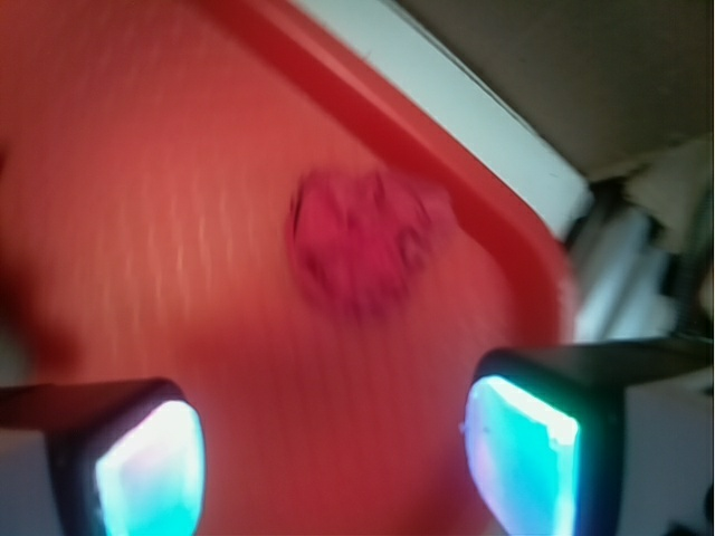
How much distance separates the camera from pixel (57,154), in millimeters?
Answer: 113
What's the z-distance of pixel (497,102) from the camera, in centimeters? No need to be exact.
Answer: 16
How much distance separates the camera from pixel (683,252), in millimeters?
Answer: 155
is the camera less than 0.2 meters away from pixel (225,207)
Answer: Yes.
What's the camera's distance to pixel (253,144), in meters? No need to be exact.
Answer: 0.13
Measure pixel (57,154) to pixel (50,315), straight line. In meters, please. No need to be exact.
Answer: 0.05
